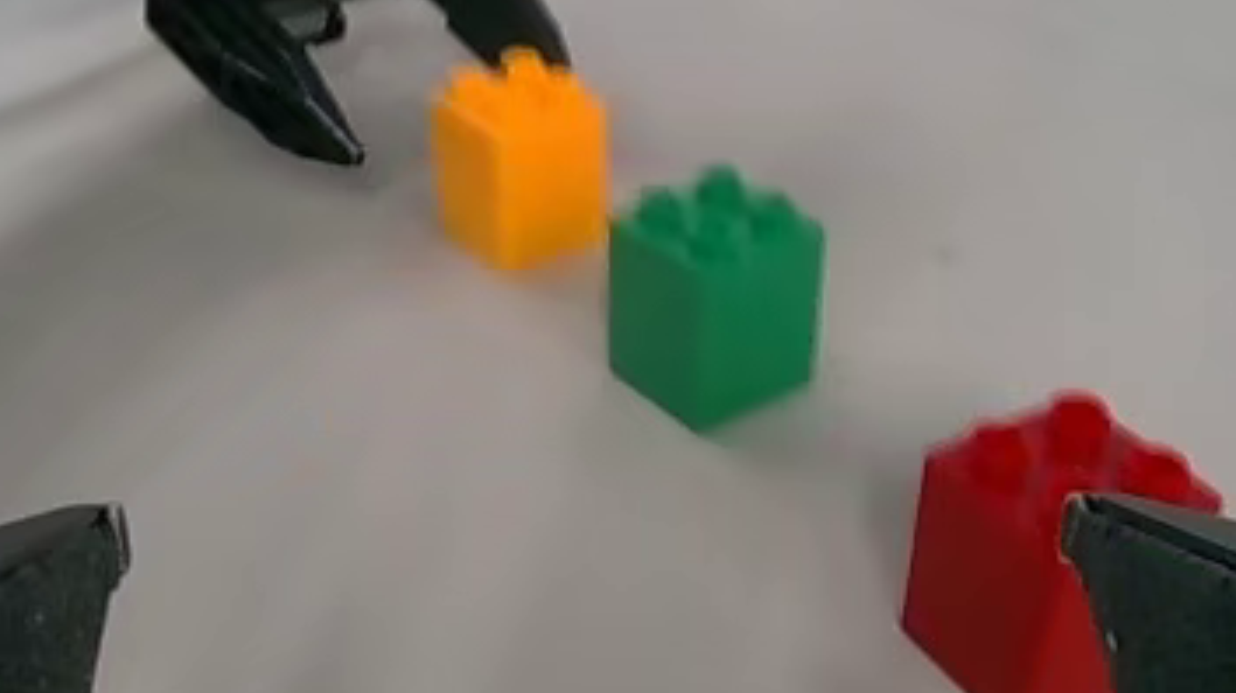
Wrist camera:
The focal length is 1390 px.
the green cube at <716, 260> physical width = 4.1 centimeters
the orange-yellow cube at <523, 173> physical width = 4.2 centimeters
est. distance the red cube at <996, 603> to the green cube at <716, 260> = 8.9 centimeters
